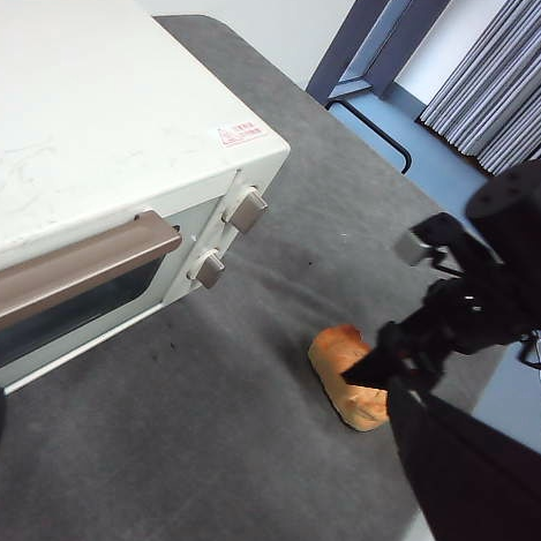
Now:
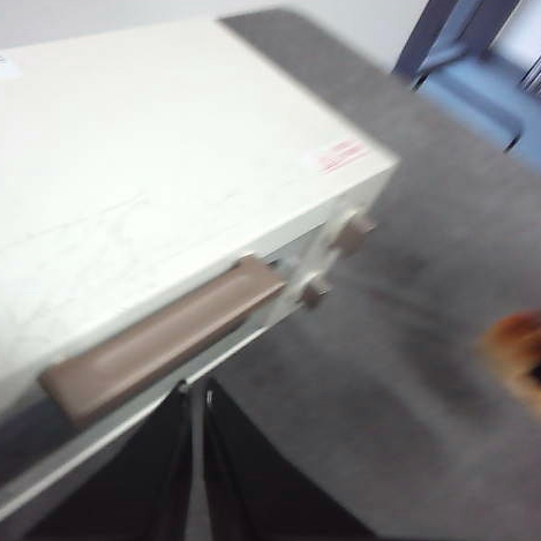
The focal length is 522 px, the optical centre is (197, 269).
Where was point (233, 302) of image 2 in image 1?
[130, 249]
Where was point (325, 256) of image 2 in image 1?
[224, 233]
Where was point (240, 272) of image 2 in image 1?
[140, 224]
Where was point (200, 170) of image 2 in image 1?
[108, 127]
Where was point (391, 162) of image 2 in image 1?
[286, 146]
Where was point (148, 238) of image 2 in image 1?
[50, 180]
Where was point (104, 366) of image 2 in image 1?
out of view
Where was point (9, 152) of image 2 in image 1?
out of view
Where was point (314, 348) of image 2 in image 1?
[209, 326]
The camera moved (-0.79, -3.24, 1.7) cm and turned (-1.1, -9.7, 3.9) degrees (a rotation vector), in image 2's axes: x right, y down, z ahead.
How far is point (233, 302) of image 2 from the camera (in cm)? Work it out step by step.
In image 1: (130, 249)
Lens distortion: small
Without the rotation = (130, 249) rotated by (1.1, 9.7, -3.9) degrees = (217, 241)
Shift in y = 241 − 302 = -61 px
Pixels from centre = 241 − 269 = -28 px
Depth = (focal length × move down − pixels from centre × move ahead) ÷ shift = (522 × (-3.24) − (-28) × 1.7) ÷ (-61) = (-1691.28 − (-47.6)) ÷ (-61) = -1643.68 ÷ (-61) = 26.9 cm
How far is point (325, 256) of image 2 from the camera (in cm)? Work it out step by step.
In image 1: (224, 233)
Lens distortion: small
Without the rotation = (224, 233) rotated by (1.1, 9.7, -3.9) degrees = (311, 217)
Shift in y = 217 − 256 = -39 px
Pixels from centre = 217 − 269 = -52 px
Depth = (focal length × move down − pixels from centre × move ahead) ÷ shift = (522 × (-3.24) − (-52) × 1.7) ÷ (-39) = (-1691.28 − (-88.4)) ÷ (-39) = -1602.88 ÷ (-39) = 41.1 cm
